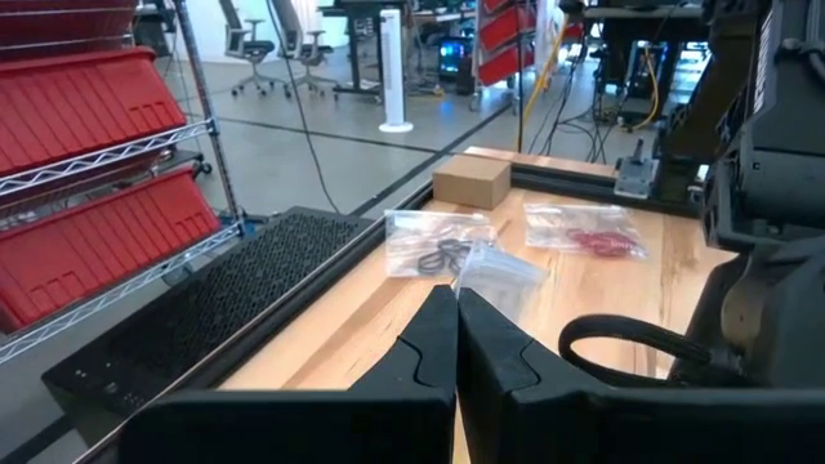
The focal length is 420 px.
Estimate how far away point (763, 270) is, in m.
0.199
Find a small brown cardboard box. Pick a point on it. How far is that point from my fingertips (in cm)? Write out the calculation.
Where the fingertips would meet: at (454, 309), depth ≈ 11.0 cm
Small brown cardboard box: at (471, 181), depth ≈ 68.4 cm
Ahead = object depth - fingertip depth = 68.4 - 11.0 = 57.4 cm
Right of the fingertips ≈ 8.0 cm
Down from the fingertips ≈ -10.9 cm
Straight-line distance = √(ahead² + right² + down²) = √(57.4² + 8.0² + (-10.9)²) = 59.0 cm
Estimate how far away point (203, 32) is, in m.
5.226
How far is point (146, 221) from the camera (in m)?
1.153
